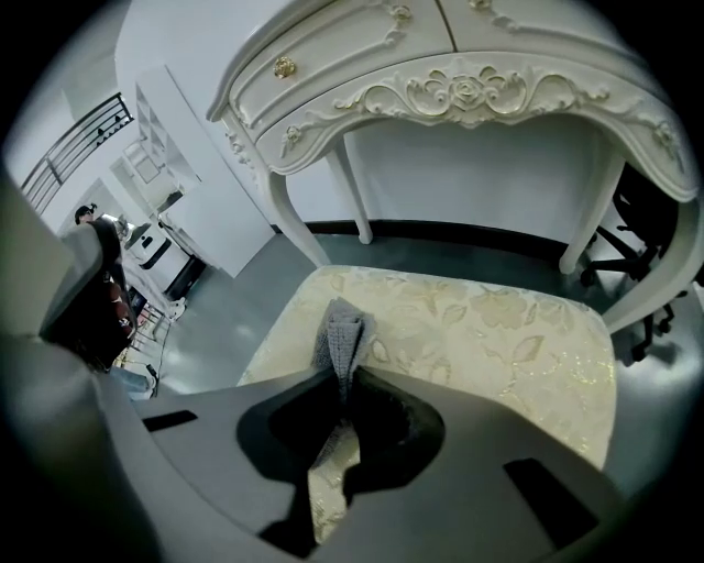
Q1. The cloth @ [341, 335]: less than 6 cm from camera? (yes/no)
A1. no

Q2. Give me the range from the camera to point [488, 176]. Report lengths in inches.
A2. about 16.0 in

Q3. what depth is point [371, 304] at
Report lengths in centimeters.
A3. about 14.2 cm

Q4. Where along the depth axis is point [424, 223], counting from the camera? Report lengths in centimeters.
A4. about 69.5 cm

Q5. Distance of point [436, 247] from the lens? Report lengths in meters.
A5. about 0.708 m

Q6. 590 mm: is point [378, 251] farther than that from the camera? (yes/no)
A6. yes

